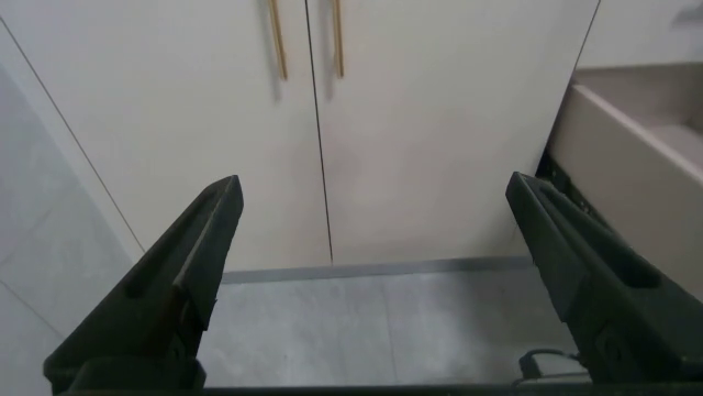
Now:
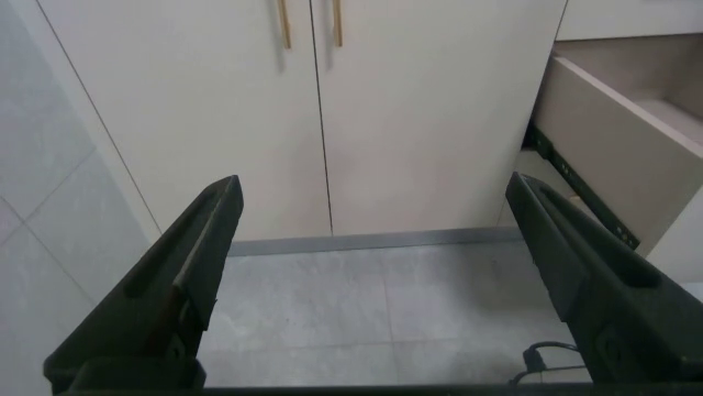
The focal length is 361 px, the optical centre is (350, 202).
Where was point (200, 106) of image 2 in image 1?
[189, 137]
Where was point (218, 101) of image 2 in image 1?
[208, 132]
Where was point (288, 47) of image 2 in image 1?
[284, 77]
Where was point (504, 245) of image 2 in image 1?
[512, 271]
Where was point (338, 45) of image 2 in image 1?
[340, 76]
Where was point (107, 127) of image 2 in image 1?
[88, 159]
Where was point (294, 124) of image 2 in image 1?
[292, 155]
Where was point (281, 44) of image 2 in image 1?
[277, 73]
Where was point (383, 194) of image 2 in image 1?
[386, 223]
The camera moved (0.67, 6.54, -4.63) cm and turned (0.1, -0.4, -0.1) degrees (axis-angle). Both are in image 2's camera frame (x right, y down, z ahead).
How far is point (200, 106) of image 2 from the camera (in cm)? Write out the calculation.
Same point in image 1: (189, 137)
Lens distortion: small
With the camera's turn undone = (189, 137) rotated by (-0.1, 0.4, 0.1) degrees = (192, 138)
Shift in y = 138 − 106 = 32 px
Pixels from centre = 138 − 202 = -64 px
Depth = (focal length × move down − pixels from centre × move ahead) ÷ shift = (361 × 6.54 − (-64) × (-4.63)) ÷ 32 = (2360.94 − 296.32) ÷ 32 = 2064.62 ÷ 32 = 64.5 cm
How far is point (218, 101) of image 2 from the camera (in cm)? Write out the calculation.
Same point in image 1: (208, 132)
Lens distortion: small
With the camera's turn undone = (208, 132) rotated by (-0.1, 0.4, 0.1) degrees = (211, 133)
Shift in y = 133 − 101 = 32 px
Pixels from centre = 133 − 202 = -69 px
Depth = (focal length × move down − pixels from centre × move ahead) ÷ shift = (361 × 6.54 − (-69) × (-4.63)) ÷ 32 = (2360.94 − 319.47) ÷ 32 = 2041.47 ÷ 32 = 63.8 cm
